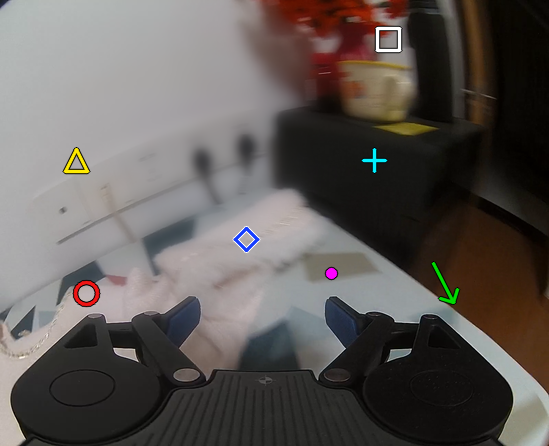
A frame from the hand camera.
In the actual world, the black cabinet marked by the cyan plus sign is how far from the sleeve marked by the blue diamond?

approximately 177 millimetres

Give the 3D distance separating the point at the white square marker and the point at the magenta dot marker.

approximately 580 millimetres

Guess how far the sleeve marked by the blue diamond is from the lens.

approximately 276 millimetres

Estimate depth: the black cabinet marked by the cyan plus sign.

approximately 277 millimetres

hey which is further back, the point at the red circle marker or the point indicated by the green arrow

the point indicated by the green arrow

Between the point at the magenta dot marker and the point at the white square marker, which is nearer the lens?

the point at the magenta dot marker

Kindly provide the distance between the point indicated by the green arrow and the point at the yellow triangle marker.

approximately 1429 millimetres

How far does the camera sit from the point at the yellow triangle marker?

approximately 318 millimetres

